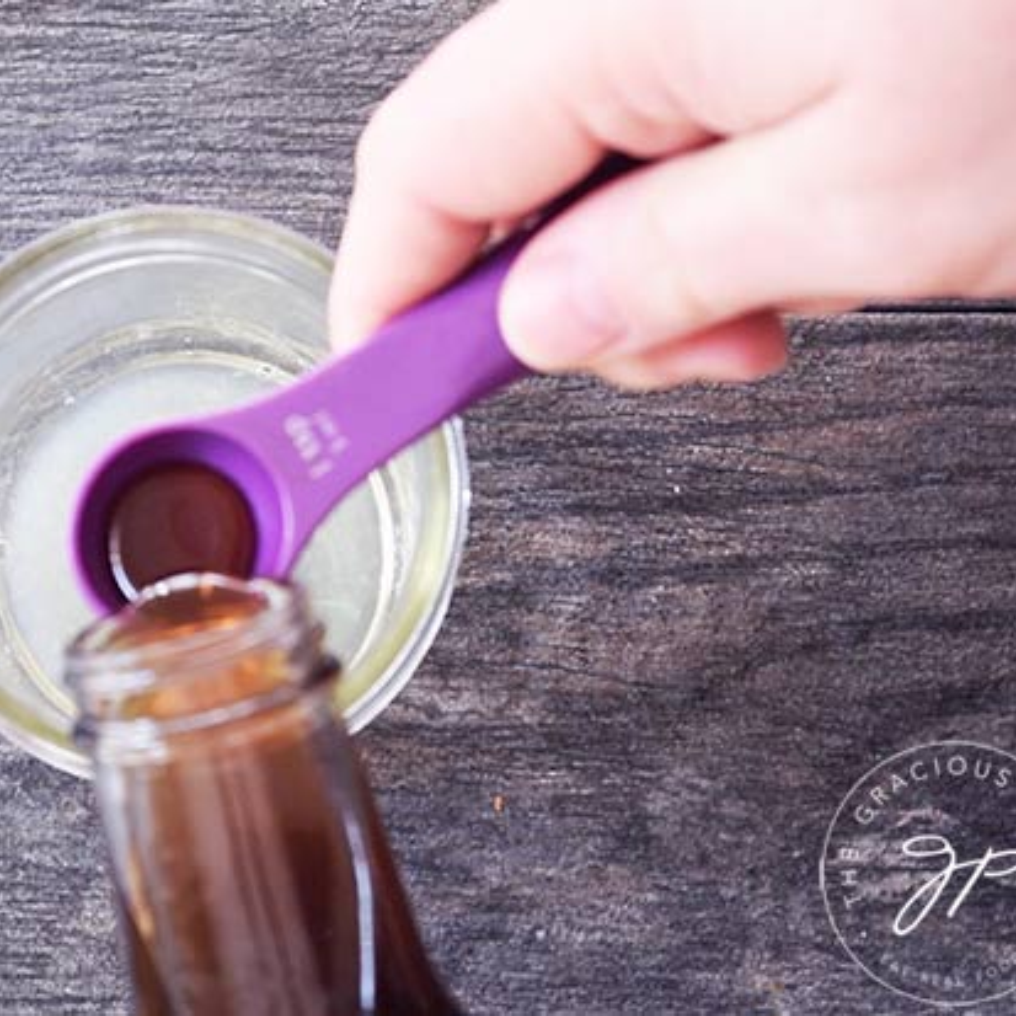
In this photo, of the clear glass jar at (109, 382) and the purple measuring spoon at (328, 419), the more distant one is the clear glass jar.
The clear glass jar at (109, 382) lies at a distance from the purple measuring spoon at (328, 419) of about 0.077 meters.
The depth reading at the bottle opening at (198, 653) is 0.373 meters.
